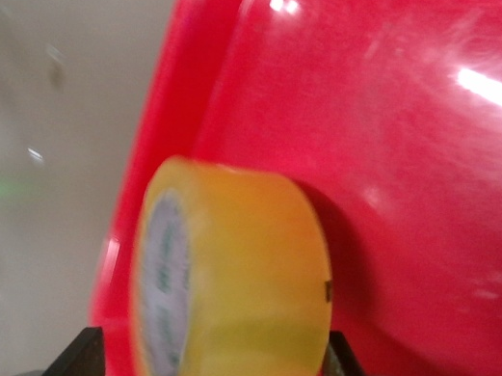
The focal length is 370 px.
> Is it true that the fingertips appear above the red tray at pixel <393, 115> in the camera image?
no
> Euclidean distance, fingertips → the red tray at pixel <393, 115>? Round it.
approximately 12 centimetres
